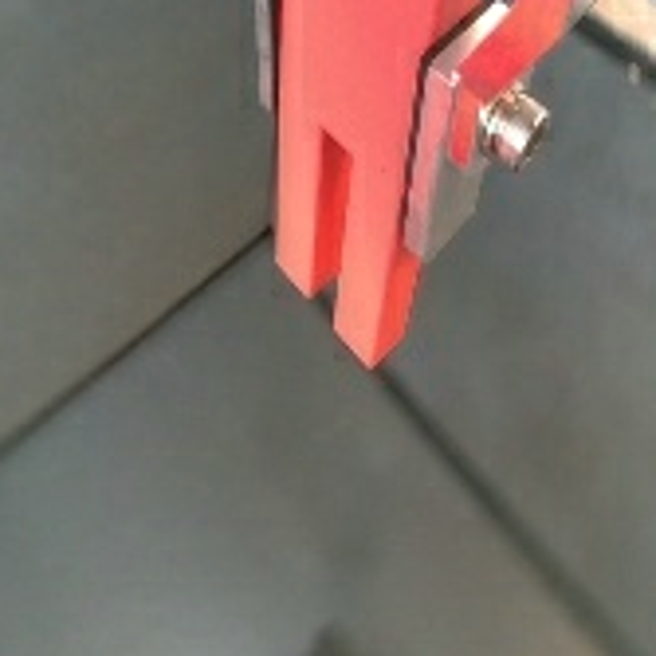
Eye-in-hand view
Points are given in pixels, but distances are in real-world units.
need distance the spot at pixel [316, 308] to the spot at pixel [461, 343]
About 115 mm.
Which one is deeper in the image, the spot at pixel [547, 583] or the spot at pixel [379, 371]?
The spot at pixel [379, 371].
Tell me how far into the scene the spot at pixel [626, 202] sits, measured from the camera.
About 346 mm.
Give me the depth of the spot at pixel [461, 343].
About 394 mm.
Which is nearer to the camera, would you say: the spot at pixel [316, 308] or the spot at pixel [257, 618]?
The spot at pixel [257, 618].
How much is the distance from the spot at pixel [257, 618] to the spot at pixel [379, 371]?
About 147 mm.
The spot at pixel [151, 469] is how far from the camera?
About 400 mm.
